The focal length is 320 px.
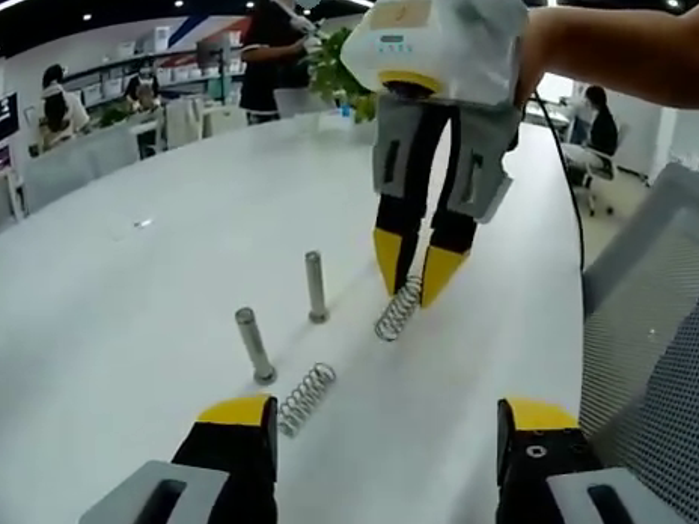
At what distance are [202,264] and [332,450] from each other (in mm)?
249

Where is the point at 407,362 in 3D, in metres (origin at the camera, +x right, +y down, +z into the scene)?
(0.039, 0.070, 0.211)

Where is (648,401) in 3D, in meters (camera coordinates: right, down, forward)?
(0.218, 0.111, 0.142)

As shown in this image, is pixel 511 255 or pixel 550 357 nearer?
pixel 550 357

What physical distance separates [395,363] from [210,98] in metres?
3.897

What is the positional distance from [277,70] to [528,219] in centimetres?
136.6

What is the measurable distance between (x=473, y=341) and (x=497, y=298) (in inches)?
2.39

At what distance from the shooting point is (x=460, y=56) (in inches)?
3.62

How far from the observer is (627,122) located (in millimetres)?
3079

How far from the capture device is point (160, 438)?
0.156 m

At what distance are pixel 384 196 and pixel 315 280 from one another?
0.080m

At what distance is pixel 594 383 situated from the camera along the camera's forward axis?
0.692 ft

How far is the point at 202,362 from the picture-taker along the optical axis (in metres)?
0.213

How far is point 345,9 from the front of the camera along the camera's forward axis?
4.265 m

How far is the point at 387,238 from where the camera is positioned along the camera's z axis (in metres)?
0.195

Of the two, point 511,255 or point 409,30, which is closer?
point 409,30

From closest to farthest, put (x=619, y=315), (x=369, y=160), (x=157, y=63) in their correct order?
(x=619, y=315), (x=369, y=160), (x=157, y=63)

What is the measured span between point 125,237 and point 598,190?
14.338ft

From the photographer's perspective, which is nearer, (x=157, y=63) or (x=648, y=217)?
(x=648, y=217)

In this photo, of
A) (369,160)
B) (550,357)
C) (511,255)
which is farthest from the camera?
(369,160)

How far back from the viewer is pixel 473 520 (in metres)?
0.113

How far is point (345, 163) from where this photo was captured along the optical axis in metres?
0.641

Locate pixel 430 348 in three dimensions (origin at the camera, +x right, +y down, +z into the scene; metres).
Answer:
(0.057, 0.063, 0.221)
